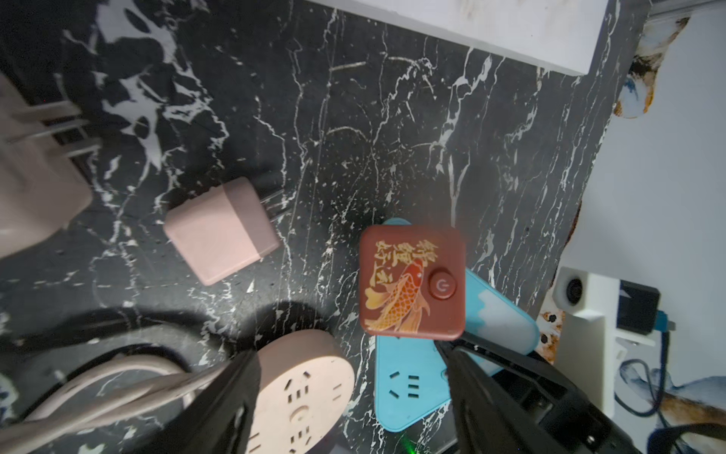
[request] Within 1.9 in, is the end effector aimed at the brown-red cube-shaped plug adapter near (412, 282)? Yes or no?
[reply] yes
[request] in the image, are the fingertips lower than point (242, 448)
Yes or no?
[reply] No.
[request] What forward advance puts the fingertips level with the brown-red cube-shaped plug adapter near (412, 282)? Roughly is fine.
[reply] I'd say 4 cm.
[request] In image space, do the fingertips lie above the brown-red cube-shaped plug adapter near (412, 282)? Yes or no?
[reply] No.
